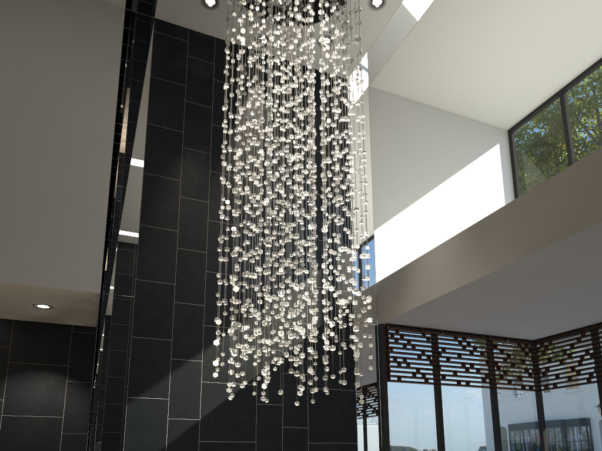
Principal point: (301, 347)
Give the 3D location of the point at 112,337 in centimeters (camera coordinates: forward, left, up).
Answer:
(459, 171, 9)

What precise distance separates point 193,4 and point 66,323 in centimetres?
365

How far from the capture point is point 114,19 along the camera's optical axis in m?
5.24

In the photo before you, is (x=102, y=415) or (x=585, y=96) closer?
(x=102, y=415)

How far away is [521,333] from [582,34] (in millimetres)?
3399

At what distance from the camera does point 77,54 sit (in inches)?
197

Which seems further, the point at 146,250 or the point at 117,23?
the point at 117,23

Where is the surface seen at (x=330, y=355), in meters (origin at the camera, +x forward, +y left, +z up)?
(5.43, -0.32, -0.09)

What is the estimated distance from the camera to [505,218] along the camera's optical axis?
4055mm

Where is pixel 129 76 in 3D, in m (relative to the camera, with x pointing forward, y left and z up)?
(5.17, 1.75, 2.76)

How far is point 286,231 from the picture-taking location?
13.9 ft

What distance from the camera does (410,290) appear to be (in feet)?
17.1

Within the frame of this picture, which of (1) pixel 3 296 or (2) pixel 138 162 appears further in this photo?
(2) pixel 138 162

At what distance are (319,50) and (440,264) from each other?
121 inches

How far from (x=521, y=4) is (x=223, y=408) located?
5166 mm

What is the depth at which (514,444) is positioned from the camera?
20.2 ft

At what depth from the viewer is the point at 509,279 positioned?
4.30 metres

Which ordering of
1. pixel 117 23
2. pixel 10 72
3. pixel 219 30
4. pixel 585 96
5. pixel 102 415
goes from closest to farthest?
pixel 102 415, pixel 10 72, pixel 117 23, pixel 219 30, pixel 585 96

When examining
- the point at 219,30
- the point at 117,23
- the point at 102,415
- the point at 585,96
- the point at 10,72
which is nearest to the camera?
the point at 102,415

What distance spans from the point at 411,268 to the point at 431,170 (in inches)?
81.6

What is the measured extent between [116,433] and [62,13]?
13.7 ft

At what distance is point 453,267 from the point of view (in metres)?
4.59

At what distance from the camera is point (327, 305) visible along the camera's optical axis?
4.13 meters
